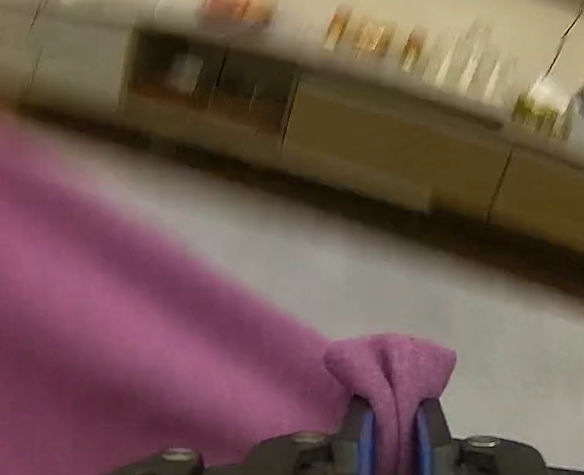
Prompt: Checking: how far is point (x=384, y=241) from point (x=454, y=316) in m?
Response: Straight line: 1.10 m.

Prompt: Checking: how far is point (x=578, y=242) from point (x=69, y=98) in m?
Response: Straight line: 1.56 m.

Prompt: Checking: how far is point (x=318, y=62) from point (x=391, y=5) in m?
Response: Straight line: 0.42 m.

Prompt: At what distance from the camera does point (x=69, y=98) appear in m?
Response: Maybe 1.74 m.

